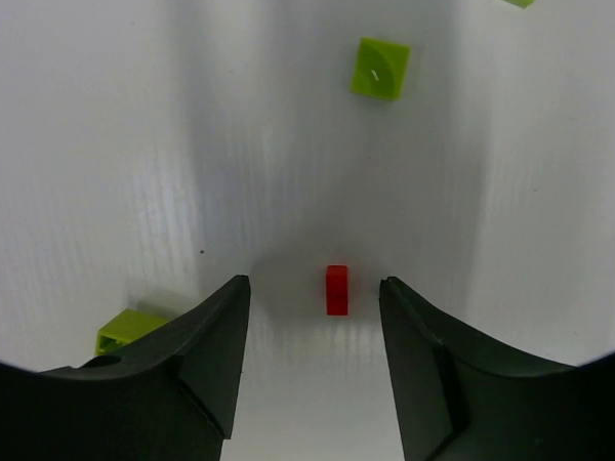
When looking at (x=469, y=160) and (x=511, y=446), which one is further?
(x=469, y=160)

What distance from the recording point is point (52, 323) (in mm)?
169

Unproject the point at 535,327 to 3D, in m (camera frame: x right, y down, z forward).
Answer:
(0.086, 0.036, 0.148)

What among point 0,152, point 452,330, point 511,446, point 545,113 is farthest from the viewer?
point 0,152

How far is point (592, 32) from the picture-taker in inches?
4.82

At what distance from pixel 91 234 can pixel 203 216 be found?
4.5 cm

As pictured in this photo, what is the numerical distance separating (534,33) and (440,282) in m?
0.088

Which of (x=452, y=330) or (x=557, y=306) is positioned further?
(x=557, y=306)

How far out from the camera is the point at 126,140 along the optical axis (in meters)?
0.147

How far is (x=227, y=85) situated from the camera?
13.9cm

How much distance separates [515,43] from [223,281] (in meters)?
0.130

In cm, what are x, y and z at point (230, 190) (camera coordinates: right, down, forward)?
(-2.8, -1.5, 14.7)

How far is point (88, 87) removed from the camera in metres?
0.144

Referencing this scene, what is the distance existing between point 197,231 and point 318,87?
0.068 metres

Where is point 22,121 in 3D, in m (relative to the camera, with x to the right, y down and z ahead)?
(-0.104, -0.040, 0.149)

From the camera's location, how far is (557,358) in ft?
0.491

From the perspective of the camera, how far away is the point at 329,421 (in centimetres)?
16.7

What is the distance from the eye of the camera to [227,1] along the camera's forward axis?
13.2 cm

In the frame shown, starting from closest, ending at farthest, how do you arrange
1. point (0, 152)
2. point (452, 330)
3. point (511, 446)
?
point (511, 446) < point (452, 330) < point (0, 152)

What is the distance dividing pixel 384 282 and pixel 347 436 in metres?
0.075

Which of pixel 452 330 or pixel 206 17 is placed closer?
pixel 452 330

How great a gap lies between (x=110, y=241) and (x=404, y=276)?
0.370 feet

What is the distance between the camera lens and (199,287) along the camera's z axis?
0.158 metres
